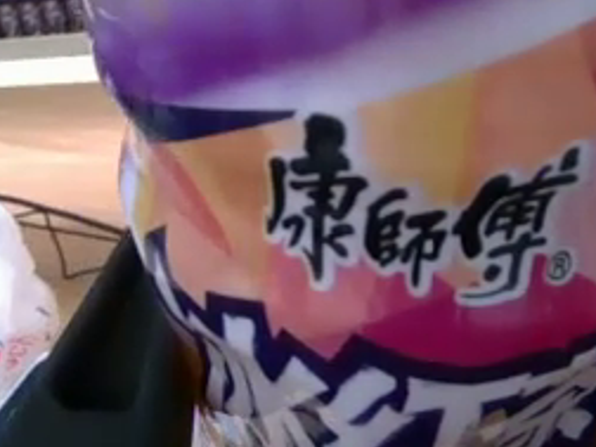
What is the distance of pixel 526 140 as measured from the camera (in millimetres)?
61

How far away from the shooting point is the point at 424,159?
62 millimetres

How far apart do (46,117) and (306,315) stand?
0.670 metres

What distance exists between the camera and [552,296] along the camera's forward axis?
71mm

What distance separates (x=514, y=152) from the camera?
6.2cm

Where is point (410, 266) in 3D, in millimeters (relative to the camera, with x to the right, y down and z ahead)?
(10, 4, 67)

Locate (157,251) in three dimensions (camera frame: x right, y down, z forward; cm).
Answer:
(-1.4, 0.3, 8.0)

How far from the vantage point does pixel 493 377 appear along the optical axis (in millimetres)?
75

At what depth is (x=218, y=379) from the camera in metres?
0.085

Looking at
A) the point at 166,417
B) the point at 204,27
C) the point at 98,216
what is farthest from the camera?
the point at 98,216

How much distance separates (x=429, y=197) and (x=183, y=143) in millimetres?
22

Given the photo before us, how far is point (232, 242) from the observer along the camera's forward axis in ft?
0.233

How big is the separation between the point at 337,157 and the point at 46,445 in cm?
4.3

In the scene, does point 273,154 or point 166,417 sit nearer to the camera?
point 273,154

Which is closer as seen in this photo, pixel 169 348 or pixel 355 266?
pixel 355 266

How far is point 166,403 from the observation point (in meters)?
0.086

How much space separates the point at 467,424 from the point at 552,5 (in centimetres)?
4.3

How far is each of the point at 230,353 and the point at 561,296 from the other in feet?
0.108

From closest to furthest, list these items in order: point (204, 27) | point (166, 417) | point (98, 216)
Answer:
point (204, 27) < point (166, 417) < point (98, 216)

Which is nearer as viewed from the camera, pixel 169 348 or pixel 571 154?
pixel 571 154

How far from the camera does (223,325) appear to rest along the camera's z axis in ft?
0.256

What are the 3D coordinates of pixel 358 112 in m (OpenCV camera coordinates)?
(0.005, -0.009, 0.060)
